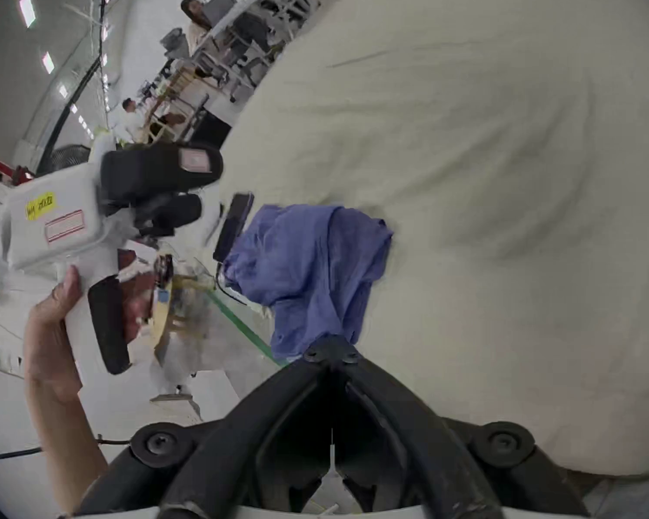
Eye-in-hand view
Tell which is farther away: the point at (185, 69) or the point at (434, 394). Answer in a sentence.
The point at (185, 69) is further away.
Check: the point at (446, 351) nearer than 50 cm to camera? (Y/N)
Y
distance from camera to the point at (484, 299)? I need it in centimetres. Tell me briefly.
Estimated at 20.8 cm.
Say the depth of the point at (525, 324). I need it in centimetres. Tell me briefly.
Looks like 17.8 cm.
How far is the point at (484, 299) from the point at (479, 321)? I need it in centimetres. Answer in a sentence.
It's about 2.2 cm.
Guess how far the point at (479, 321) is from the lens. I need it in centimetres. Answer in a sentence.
The camera is 20.7 cm from the point at (479, 321).
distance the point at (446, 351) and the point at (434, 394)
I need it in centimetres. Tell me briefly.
Just about 4.8 cm.
